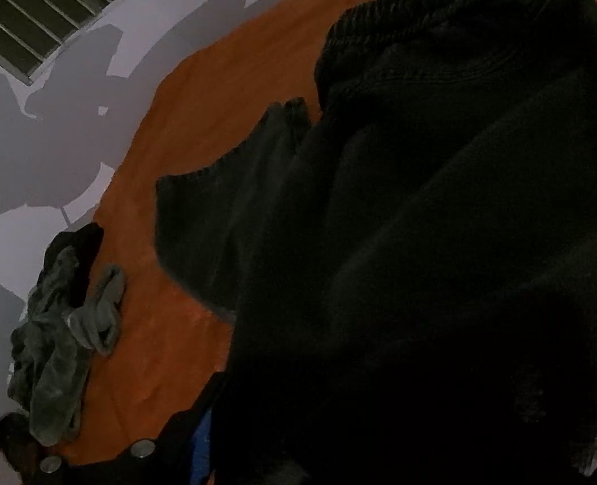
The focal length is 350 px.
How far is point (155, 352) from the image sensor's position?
363mm

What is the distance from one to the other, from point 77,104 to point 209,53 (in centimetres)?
43.0

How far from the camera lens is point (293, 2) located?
0.719 meters

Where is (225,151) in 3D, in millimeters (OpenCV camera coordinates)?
(-107, -132, 486)

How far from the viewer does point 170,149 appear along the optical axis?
0.669 metres

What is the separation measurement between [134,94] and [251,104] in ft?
2.437

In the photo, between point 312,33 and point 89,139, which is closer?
point 312,33

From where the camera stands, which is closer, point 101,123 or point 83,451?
point 83,451

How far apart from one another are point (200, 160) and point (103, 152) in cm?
61.3

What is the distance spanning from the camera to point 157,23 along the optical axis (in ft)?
3.274

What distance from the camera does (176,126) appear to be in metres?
0.730

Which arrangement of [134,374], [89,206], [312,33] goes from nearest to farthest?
1. [134,374]
2. [312,33]
3. [89,206]

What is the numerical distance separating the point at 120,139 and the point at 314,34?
729mm

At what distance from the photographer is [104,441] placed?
36.1 centimetres

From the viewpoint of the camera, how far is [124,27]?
0.959 m

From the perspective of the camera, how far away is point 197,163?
1.745ft

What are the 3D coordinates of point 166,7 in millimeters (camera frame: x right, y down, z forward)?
(-474, -815, 938)
